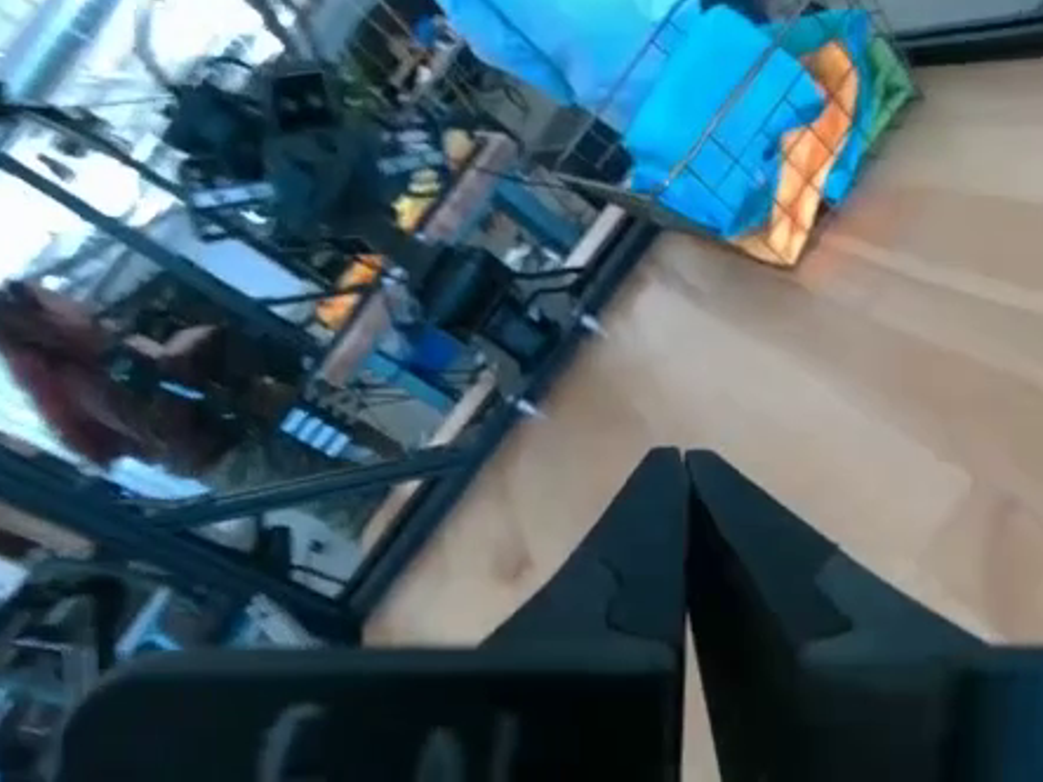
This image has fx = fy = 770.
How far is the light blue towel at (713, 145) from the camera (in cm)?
52.0
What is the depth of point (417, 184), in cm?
59.2
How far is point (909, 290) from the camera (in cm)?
44.7
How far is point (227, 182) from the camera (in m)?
0.542
